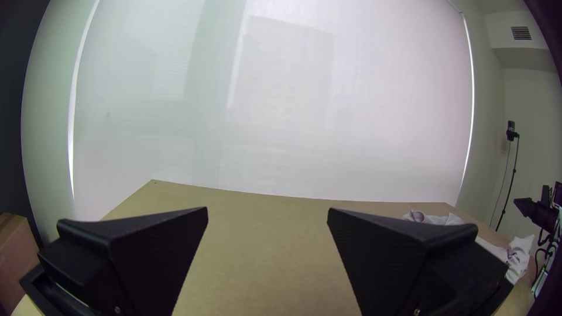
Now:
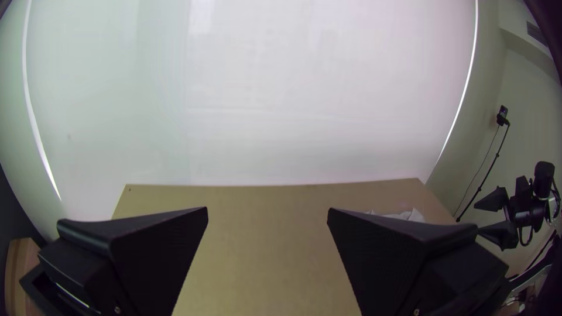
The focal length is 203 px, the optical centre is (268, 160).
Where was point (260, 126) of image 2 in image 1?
[297, 132]
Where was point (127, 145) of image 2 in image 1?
[165, 136]
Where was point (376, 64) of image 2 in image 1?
[391, 83]
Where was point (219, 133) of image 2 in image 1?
[258, 135]
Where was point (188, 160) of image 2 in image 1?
[224, 160]
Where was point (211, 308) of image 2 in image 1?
[235, 291]
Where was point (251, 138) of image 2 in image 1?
[288, 145]
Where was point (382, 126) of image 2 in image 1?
[405, 143]
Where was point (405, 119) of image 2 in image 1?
[425, 138]
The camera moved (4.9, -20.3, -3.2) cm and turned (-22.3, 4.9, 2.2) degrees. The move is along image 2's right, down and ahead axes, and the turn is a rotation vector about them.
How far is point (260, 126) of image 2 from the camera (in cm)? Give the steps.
Same point in image 1: (297, 132)
Lens distortion: small
Corrected for the turn = (297, 132) rotated by (22.3, -4.9, -2.2) degrees = (279, 42)
Disparity in y = 42 - 126 = -84 px
Pixels from centre = 42 - 160 = -118 px
Depth = (focal length * move down - pixels from centre * move ahead) / disparity = (203 * (-20.3) - (-118) * (-3.2)) / (-84) = (-4120.9 - 377.6) / (-84) = -4498.5 / (-84) = 53.6 cm
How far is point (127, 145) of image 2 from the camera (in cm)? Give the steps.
Same point in image 1: (165, 136)
Lens distortion: too large to triangulate
Depth by eye: about 46.8 cm
